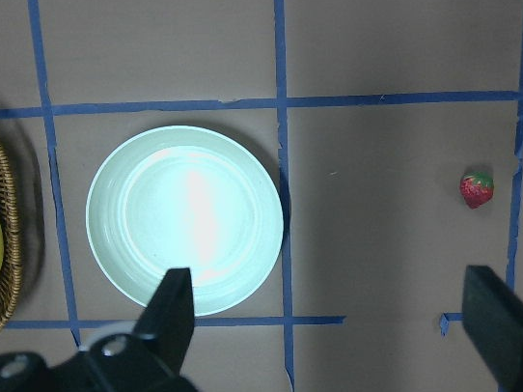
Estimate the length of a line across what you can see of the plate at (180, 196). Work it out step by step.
Physical size ≈ 19.8 cm
Edges: (87, 201), (281, 236)
Size in pixels = √((281 - 87)² + (236 - 201)²) = 197 px
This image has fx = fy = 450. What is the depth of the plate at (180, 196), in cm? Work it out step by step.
Depth = focal length · physical size / size in pixels = 450 · 19.8 / 197 = 45.2 cm
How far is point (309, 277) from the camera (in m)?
0.483
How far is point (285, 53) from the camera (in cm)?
43.6
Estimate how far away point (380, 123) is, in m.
0.449
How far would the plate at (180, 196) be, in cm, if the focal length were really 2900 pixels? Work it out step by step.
Depth = focal length · physical size / size in pixels = 2900 · 19.8 / 197 = 291.5 cm
